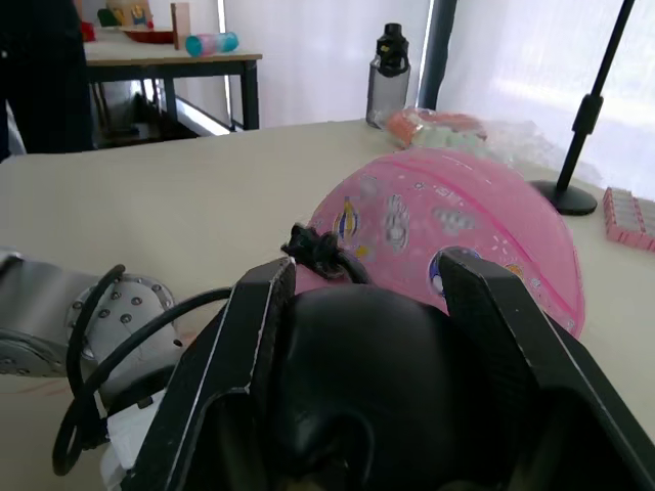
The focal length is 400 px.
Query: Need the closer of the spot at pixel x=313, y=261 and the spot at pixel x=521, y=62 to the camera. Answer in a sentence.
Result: The nearer to the camera, of the spot at pixel x=313, y=261 and the spot at pixel x=521, y=62, is the spot at pixel x=313, y=261.
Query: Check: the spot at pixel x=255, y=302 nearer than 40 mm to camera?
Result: No
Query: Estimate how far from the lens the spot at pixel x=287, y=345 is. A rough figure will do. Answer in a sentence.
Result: The distance from the camera to the spot at pixel x=287, y=345 is 70 mm.
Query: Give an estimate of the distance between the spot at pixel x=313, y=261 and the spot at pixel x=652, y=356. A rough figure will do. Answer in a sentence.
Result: Taking depth into account, the spot at pixel x=313, y=261 and the spot at pixel x=652, y=356 are 347 mm apart.
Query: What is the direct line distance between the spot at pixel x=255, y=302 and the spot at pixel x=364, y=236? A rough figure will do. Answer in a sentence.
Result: The distance separating the spot at pixel x=255, y=302 and the spot at pixel x=364, y=236 is roughly 152 mm.
